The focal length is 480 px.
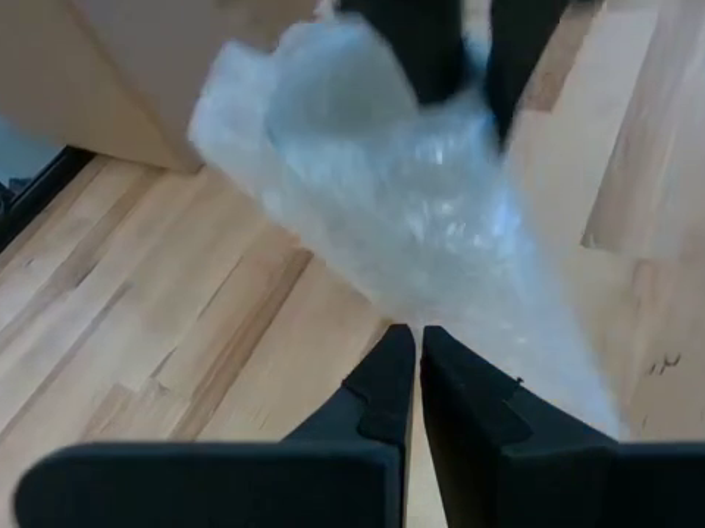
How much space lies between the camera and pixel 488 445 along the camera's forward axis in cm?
6.0

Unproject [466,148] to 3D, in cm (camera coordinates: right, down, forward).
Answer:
(3.8, -3.9, 15.9)

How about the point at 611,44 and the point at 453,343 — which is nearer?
the point at 453,343

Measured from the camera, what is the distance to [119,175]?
0.482 meters

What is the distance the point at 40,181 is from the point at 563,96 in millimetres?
495

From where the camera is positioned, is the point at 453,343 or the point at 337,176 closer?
the point at 453,343

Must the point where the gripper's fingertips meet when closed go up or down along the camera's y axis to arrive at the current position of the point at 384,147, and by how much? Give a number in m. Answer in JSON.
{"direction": "up", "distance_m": 0.058}

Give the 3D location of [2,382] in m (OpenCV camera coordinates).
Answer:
(-0.261, 0.088, 0.364)

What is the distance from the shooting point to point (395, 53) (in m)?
0.152

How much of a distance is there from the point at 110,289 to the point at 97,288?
0.016 meters

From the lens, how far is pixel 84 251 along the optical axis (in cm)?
42.7

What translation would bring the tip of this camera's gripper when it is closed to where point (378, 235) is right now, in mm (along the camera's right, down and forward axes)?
(-6, -30, 56)

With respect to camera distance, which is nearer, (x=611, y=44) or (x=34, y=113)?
(x=611, y=44)

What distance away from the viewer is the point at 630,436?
19.8 centimetres

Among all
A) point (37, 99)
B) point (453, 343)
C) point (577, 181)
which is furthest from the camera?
point (37, 99)

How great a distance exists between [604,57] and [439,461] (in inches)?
14.08

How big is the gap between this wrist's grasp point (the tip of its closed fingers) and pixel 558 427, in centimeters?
5.0

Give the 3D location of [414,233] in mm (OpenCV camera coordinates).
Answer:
(22, -10, 165)

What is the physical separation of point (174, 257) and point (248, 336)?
115 mm

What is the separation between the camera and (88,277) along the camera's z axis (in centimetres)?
40.2

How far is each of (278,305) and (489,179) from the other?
0.607 feet

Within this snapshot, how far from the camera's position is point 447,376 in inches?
3.06

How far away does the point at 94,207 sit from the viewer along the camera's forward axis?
0.463 metres

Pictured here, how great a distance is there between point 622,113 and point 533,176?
0.075m

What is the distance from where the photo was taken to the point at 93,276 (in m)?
0.401

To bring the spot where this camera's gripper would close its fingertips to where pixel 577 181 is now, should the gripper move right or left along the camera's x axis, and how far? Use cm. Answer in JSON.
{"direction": "right", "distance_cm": 12.3}

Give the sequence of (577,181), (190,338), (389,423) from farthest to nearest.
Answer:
1. (190,338)
2. (577,181)
3. (389,423)
